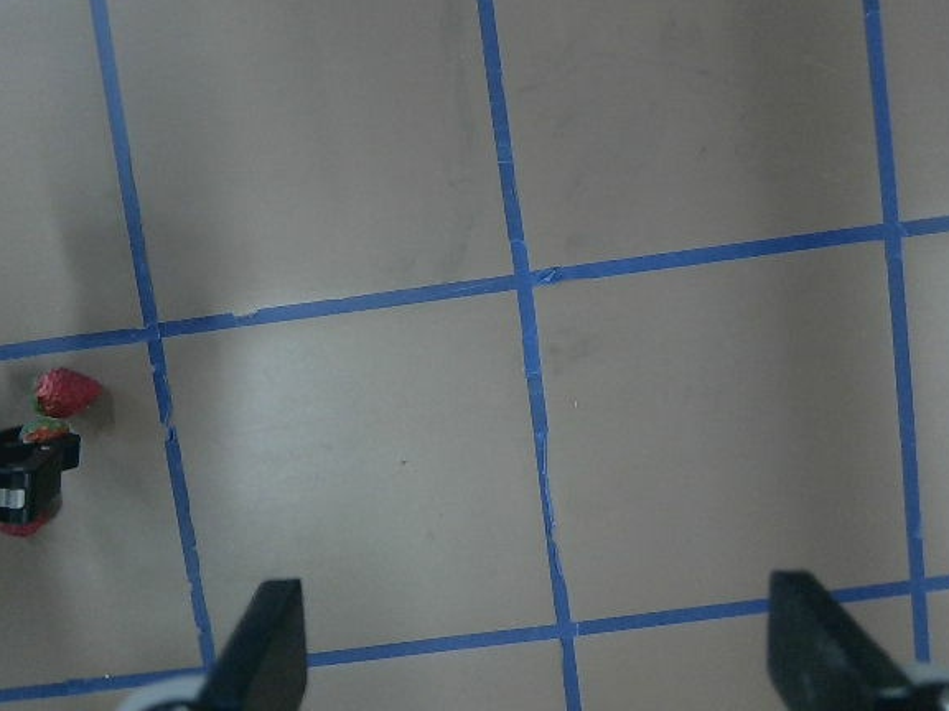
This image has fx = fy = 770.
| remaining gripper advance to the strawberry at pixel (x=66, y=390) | 0.318 m |
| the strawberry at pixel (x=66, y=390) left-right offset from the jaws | left 0.272 m |
